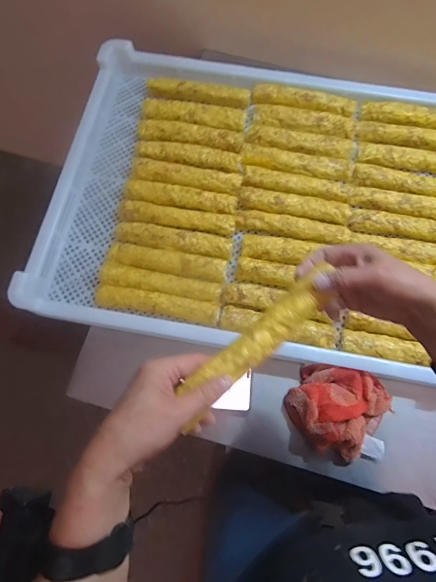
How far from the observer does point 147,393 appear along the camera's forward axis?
0.292m

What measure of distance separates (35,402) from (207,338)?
48.09 inches

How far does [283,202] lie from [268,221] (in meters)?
0.051

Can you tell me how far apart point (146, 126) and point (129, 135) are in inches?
2.15

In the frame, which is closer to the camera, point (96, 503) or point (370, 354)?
point (96, 503)

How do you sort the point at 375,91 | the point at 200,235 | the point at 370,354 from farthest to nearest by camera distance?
the point at 375,91 > the point at 200,235 > the point at 370,354

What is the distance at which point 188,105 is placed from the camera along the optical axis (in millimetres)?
714

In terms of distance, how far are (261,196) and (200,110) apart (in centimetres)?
23.3

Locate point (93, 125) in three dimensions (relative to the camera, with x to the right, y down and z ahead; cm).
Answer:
(-25.9, -34.7, 74.5)

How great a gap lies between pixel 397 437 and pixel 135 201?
615mm

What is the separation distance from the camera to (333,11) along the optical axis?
69.4 cm

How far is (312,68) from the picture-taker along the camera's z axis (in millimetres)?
801

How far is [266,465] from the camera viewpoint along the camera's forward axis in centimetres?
57.7

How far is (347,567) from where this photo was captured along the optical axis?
226 millimetres

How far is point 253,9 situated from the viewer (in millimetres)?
720

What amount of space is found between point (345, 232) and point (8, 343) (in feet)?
4.668

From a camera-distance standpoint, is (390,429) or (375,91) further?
(375,91)

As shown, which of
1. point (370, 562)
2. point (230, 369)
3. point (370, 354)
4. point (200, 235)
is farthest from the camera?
point (200, 235)

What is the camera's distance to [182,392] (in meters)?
0.329

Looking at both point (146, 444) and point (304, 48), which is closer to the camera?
point (146, 444)

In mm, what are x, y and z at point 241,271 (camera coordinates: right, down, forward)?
(43, -34, 629)

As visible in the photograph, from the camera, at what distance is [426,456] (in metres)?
0.558

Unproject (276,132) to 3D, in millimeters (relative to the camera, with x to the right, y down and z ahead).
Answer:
(119, -317, 696)
